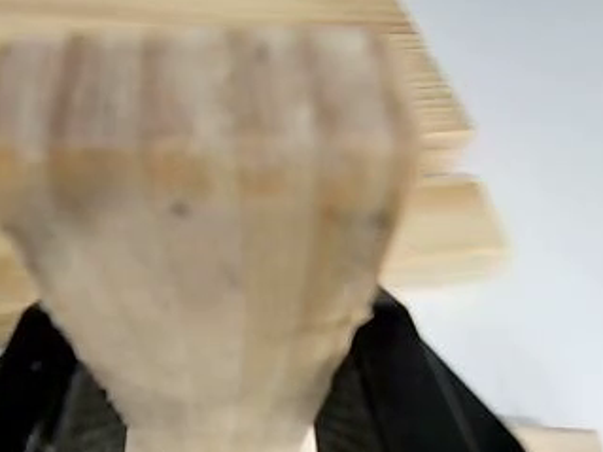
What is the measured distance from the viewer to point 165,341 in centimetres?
5.9

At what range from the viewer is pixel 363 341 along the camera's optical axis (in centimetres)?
6.7

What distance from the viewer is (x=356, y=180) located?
0.173 ft

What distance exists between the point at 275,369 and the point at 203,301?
0.049 ft

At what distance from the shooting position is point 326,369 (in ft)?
0.22

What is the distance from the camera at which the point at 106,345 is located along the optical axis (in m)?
0.06

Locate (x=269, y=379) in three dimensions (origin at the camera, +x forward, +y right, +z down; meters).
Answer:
(0.067, -0.004, 0.018)

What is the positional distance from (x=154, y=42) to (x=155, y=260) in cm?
2.0

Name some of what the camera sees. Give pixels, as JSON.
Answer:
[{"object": "short wooden crossbar", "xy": [199, 227]}]

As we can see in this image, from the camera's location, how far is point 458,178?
0.20 metres

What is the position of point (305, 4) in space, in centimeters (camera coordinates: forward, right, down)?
(22.7, 0.1, -8.6)

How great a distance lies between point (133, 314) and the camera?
0.182ft

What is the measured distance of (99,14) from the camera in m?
0.19
